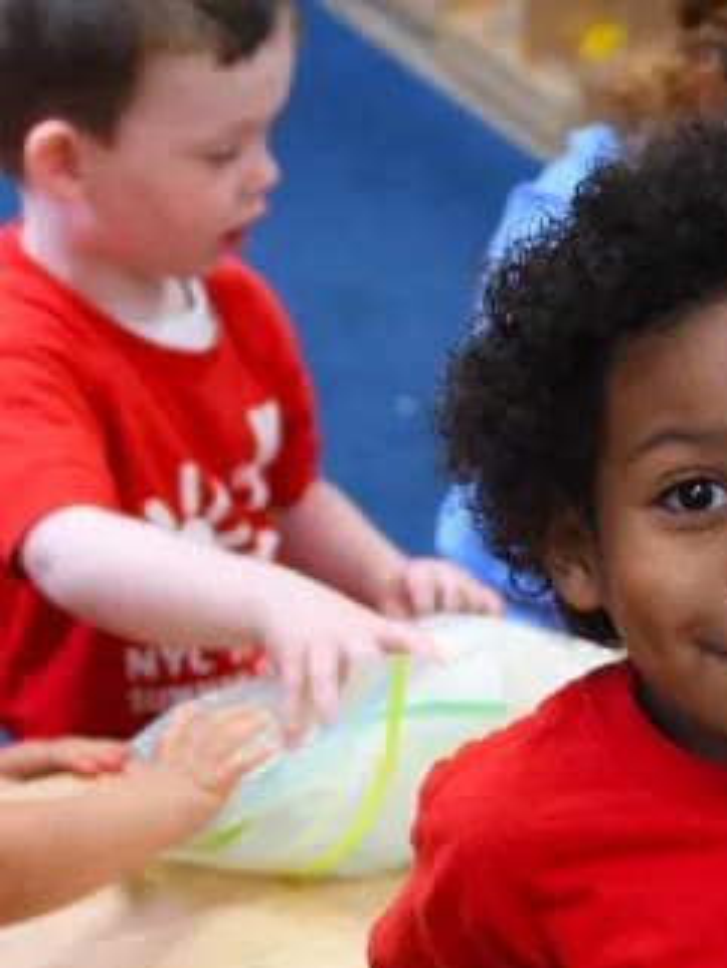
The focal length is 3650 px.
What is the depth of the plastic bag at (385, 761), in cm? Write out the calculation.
Edges: (173, 858), (613, 655)
Physical size ≈ 18.4 cm
Apparent size = √((613 − 173)² + (858 − 655)²) = 485 px
Depth = focal length × physical size ÷ apparent size = 3650 × 18.4 ÷ 485 = 138.5 cm
